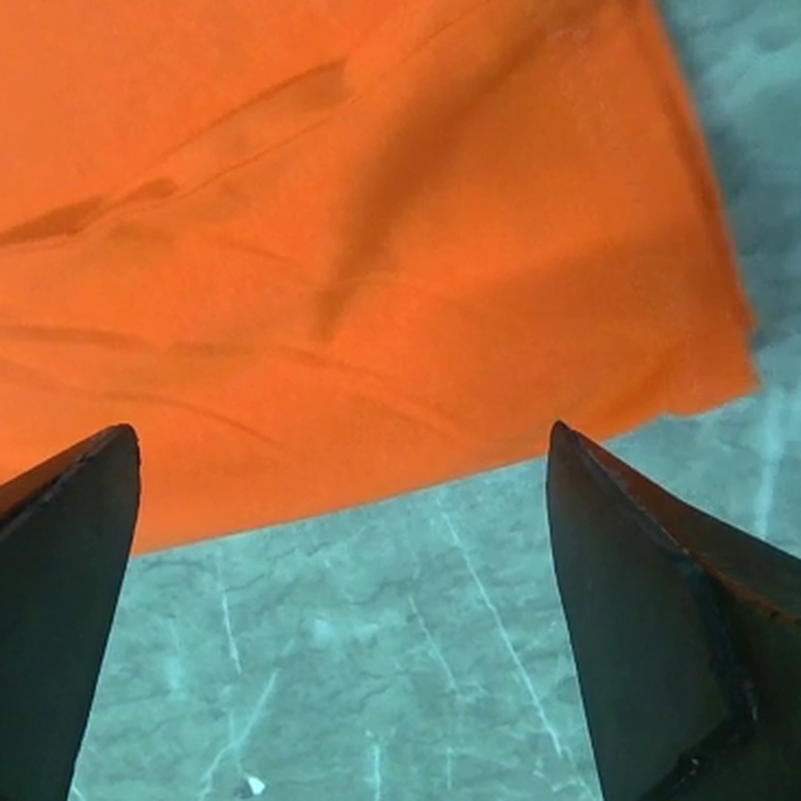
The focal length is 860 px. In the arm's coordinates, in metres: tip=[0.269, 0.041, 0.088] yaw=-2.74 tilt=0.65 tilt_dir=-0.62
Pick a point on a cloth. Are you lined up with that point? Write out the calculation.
Cloth: at (271, 147)
Spot straight below the gripper: (459, 323)
Gap right in the picture ≈ -0.051 m
Gap up in the picture ≈ 0.041 m
Picture right, in the arm's axes = (cos(yaw), sin(yaw)) = (cos(-2.74), sin(-2.74)) = (-0.920, -0.391)
Picture up, in the arm's axes = (-sin(yaw), cos(yaw)) = (0.391, -0.920)
Move = gap right × picture right + gap up × picture up = -0.051 × (-0.920, -0.391) + 0.041 × (0.391, -0.920) = (0.063, -0.018) m
Goal = tip + move = (0.269, 0.041) + (0.063, -0.018) = (0.332, 0.023) m
Distance to move = √(0.063² + (-0.018)²) = 0.066 m
Lined up (within 0.02 m)? 0.066 ≥ 0.02, so no
